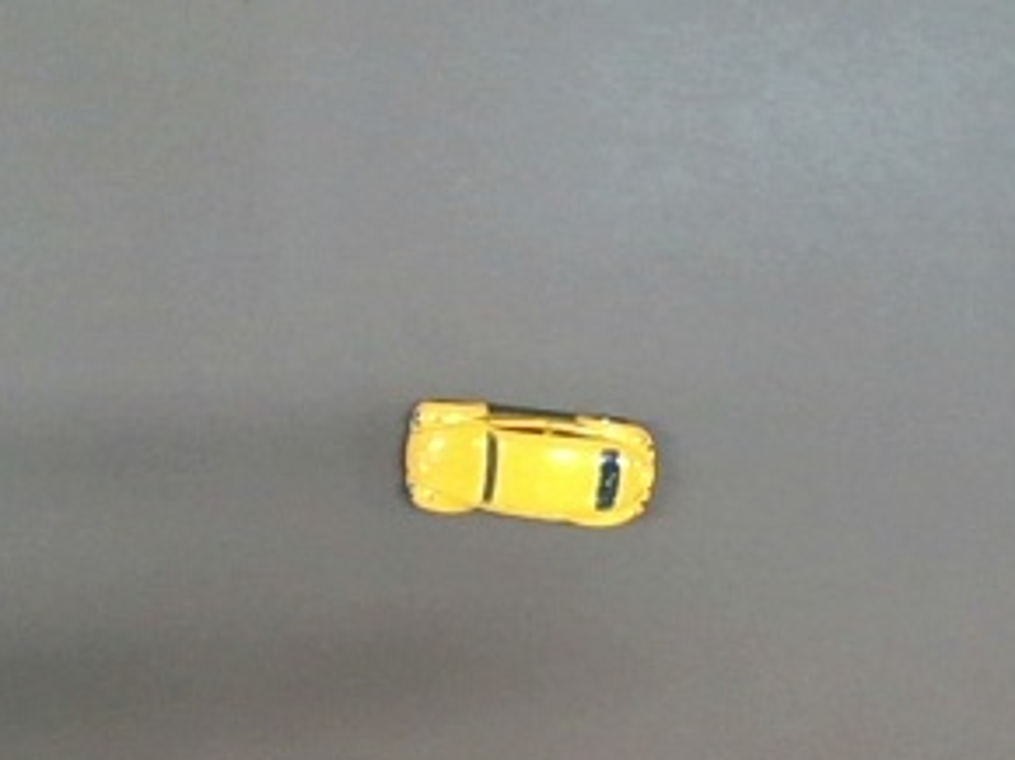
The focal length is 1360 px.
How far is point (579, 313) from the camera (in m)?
0.591
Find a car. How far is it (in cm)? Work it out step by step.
Pixel: (516, 460)
Endpoints: (409, 453), (656, 476)
Apparent size = √((656 − 409)² + (476 − 453)²) = 248 px
Actual size ≈ 10.6 cm
Depth = focal length × actual size ÷ apparent size = 1360 × 10.6 ÷ 248 = 58.1 cm
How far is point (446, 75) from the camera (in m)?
0.568
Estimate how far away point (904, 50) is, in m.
0.571
